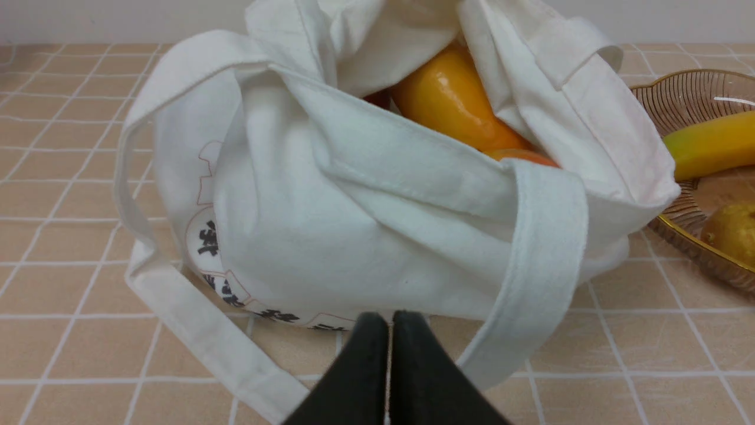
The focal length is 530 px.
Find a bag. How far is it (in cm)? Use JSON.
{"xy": [331, 213], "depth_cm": 23.2}
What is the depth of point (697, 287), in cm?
35.9
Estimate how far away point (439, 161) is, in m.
0.212
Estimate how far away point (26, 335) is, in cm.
32.4
